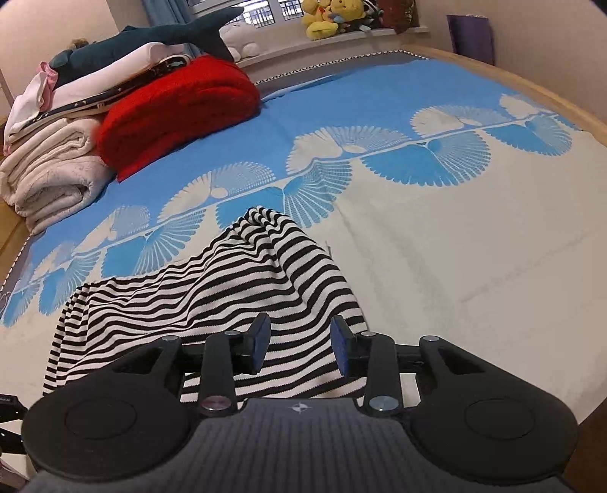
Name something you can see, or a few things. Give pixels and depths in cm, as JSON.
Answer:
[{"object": "dark plush shark", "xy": [151, 37], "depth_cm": 70.5}, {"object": "small black-and-white striped knit garment", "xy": [227, 288], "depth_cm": 31.1}, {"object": "folded red knitted blanket", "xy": [178, 113], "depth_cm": 76.4}, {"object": "wide bed", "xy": [474, 242], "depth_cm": 32.1}]

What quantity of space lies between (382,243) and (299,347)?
176 millimetres

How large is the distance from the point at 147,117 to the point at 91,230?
39.2 cm

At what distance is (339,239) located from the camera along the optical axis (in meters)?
0.387

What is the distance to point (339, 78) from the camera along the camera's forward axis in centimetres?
94.3

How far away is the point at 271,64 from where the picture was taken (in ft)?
3.787

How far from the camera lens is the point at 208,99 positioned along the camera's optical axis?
756 millimetres

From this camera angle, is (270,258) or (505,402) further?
(270,258)

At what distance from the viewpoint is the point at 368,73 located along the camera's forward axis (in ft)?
3.031

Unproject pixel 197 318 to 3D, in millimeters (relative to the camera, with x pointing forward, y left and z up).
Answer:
(297, 115, -70)

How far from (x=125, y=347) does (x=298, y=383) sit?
0.207 metres

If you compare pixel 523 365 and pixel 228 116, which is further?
pixel 228 116

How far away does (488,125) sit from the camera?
19.54 inches

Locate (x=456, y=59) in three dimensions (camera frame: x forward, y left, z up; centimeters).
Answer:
(81.8, -62.3, 78.6)

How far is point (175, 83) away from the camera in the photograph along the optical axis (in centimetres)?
70.6

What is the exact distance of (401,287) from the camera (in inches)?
12.22

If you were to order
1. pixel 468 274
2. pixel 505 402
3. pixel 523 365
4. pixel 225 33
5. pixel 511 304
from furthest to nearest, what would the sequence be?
1. pixel 225 33
2. pixel 468 274
3. pixel 511 304
4. pixel 523 365
5. pixel 505 402

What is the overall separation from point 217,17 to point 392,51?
3.010ft
